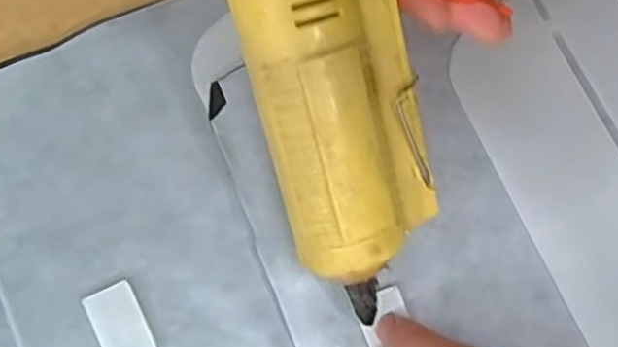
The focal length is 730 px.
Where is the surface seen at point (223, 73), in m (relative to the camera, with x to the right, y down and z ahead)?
(-0.037, -0.043, 0.318)

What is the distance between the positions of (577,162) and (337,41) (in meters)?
0.135

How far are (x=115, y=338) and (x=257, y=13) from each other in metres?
0.142

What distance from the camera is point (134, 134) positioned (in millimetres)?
318

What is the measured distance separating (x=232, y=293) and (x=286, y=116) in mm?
96

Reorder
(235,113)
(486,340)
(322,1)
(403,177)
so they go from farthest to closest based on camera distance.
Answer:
(235,113) > (486,340) > (403,177) > (322,1)

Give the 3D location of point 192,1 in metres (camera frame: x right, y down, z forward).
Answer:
(-0.052, -0.077, 0.332)

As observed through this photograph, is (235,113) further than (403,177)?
Yes

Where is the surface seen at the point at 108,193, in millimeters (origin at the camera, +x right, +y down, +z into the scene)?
(-83, 8, 310)

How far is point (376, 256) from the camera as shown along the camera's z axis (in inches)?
9.54

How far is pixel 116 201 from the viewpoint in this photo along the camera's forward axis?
309 mm

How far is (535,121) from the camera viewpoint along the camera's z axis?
1.008ft

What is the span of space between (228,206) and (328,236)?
0.076 meters

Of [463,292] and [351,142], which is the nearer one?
[351,142]

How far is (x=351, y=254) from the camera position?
241mm

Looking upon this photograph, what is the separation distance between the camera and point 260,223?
0.973ft

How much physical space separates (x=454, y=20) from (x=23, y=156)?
0.613 feet

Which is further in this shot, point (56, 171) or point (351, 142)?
point (56, 171)

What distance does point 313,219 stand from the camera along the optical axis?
9.42 inches

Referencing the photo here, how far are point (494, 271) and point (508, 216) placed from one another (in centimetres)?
2.4

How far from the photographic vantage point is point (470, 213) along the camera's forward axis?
295mm

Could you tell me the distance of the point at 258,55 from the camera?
0.225 m

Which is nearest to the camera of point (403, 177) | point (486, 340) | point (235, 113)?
point (403, 177)
